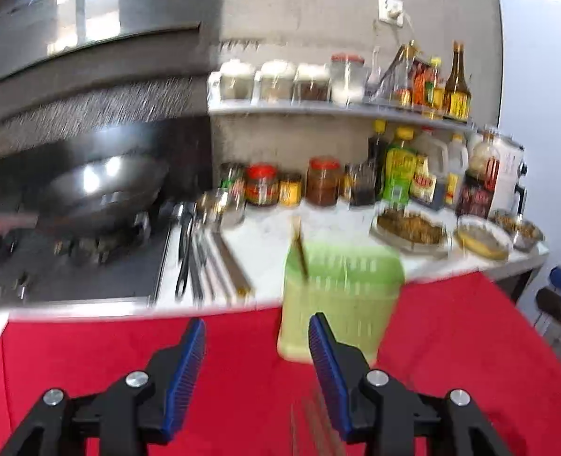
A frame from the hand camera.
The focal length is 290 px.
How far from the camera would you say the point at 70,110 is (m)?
0.586m.
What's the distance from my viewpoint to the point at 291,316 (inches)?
13.2in.
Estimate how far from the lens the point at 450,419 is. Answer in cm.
5.5cm.
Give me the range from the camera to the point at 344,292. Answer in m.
0.303m.
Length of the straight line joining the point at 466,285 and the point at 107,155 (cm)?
93.3cm.
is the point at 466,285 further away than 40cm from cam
Yep.
